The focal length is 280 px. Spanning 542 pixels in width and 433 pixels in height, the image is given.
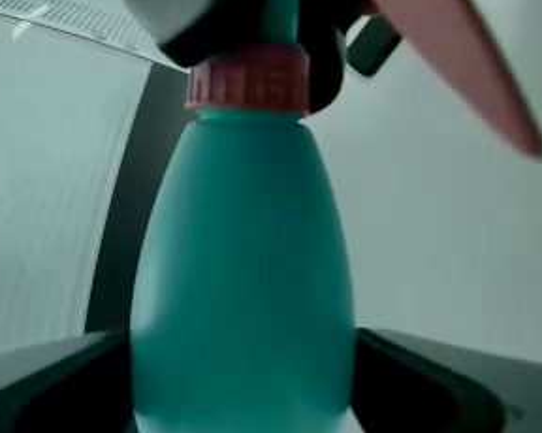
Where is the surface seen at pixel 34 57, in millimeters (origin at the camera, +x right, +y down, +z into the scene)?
(-568, -380, 488)

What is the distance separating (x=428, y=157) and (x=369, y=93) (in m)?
0.129

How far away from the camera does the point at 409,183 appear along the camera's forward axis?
27.6 cm

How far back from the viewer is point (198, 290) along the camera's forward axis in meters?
0.061

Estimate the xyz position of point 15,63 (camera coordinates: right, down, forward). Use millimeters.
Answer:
(-590, -351, 452)

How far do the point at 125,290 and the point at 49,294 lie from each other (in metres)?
0.126

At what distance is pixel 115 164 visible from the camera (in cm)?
51.9

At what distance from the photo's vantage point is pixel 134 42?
67.8 cm

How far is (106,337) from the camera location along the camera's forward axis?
0.225 feet

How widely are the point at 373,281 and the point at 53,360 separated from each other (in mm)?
289

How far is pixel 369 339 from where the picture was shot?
0.075 metres

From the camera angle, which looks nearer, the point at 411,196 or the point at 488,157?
the point at 488,157

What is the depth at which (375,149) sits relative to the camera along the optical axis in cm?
31.9

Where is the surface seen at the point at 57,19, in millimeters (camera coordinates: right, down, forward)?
(-590, -546, 553)

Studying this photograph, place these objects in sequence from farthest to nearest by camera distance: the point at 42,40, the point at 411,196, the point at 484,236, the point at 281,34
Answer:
the point at 42,40 → the point at 411,196 → the point at 484,236 → the point at 281,34

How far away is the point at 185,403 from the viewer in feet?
0.206

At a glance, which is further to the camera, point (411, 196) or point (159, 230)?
point (411, 196)

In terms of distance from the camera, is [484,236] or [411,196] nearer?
[484,236]

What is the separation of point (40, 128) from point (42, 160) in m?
0.081

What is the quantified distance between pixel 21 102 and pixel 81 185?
9.70 inches

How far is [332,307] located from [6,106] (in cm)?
69.4

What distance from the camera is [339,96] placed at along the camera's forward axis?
0.388 m

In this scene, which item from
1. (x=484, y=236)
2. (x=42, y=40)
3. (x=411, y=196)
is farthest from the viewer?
(x=42, y=40)
